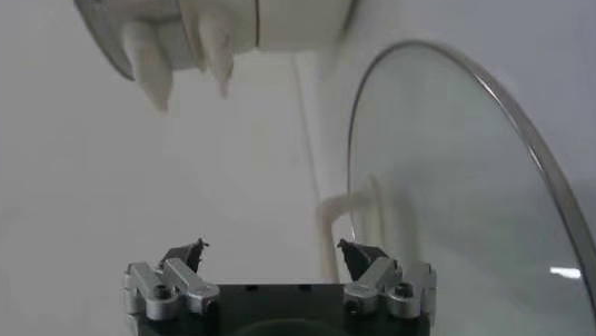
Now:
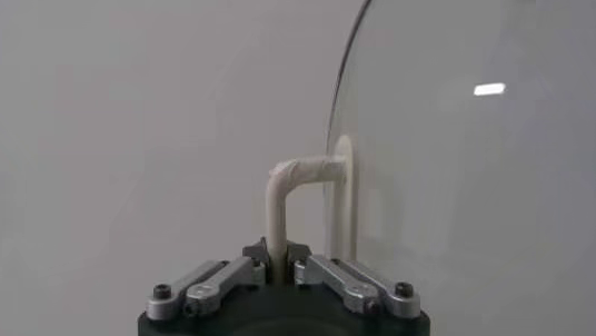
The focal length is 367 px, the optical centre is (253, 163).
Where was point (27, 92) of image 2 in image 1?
out of view
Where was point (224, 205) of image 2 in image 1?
[9, 245]
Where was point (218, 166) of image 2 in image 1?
[3, 211]
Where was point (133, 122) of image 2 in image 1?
out of view
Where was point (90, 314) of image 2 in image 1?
out of view
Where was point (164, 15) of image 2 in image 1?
out of view
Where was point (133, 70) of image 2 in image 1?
out of view
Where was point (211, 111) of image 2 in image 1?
out of view
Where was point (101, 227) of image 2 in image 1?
out of view
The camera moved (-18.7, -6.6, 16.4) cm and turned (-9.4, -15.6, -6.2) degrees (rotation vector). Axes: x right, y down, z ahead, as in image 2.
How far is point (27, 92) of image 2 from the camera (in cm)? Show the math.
Same point in image 1: out of view, so can't triangulate
Depth by eye ~ 59.5 cm
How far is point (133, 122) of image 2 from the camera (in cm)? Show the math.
Same point in image 1: out of view, so can't triangulate
Depth by eye ~ 55.0 cm
